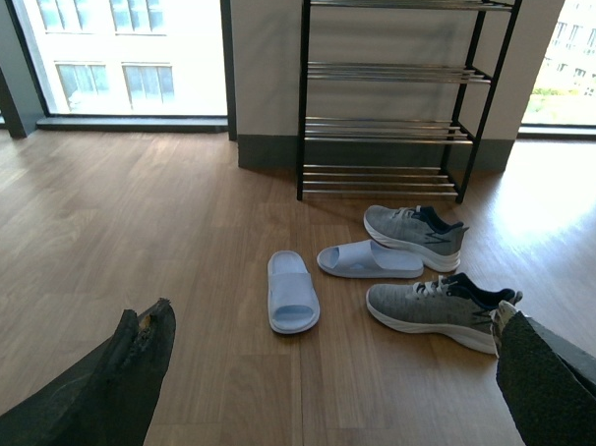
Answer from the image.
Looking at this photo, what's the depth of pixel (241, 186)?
The camera is 1.24 m from pixel (241, 186).
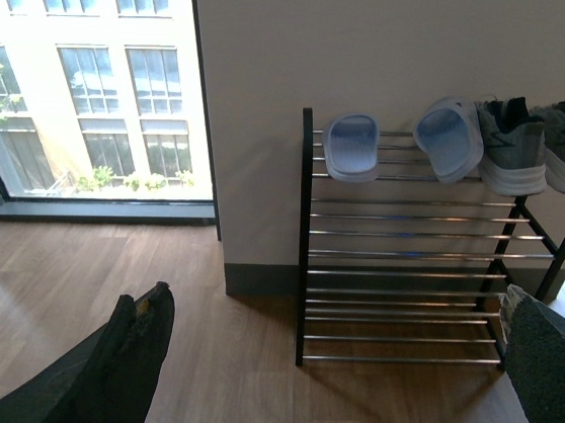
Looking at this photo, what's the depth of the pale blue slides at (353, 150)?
The camera is 0.67 m from the pale blue slides at (353, 150).
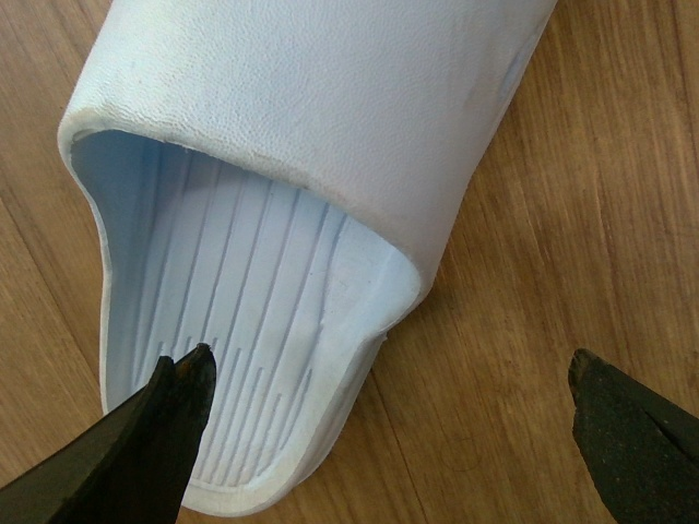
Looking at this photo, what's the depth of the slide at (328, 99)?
The camera is 0.07 m from the slide at (328, 99).
